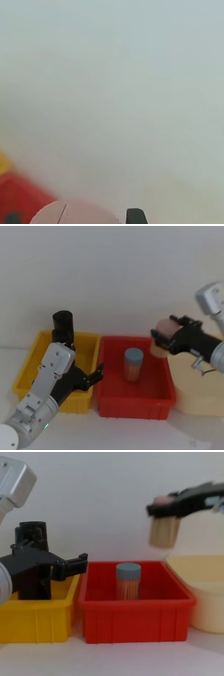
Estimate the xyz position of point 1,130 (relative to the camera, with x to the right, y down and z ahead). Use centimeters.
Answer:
(-13.1, 2.1, 40.1)

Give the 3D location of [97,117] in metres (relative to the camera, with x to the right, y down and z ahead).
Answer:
(-0.015, 0.006, 0.341)

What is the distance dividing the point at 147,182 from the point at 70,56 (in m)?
0.14

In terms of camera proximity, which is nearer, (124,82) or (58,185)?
(124,82)

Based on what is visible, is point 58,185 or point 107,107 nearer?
point 107,107

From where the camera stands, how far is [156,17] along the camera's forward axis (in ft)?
0.95

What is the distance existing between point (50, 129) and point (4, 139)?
0.07m

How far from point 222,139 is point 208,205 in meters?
0.06

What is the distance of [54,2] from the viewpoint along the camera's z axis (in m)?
0.33

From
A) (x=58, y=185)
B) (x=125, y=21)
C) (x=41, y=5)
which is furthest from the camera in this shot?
(x=58, y=185)

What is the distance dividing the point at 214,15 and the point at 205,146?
0.331 ft

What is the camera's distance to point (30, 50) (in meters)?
0.35

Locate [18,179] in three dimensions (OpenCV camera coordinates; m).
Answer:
(-0.102, 0.074, 0.366)

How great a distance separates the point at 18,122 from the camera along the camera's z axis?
0.39 m

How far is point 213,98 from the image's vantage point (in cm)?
28.5

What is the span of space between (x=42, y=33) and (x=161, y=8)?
0.12 m

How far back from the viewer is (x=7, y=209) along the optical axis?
37.6cm

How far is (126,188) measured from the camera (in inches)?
13.69

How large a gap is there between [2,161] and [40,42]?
14.1 cm

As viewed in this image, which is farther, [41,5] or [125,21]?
[41,5]

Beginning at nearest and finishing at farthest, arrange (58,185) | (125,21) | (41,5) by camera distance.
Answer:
(125,21)
(41,5)
(58,185)

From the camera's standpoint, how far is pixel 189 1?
274 millimetres

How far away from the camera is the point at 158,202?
33.5cm
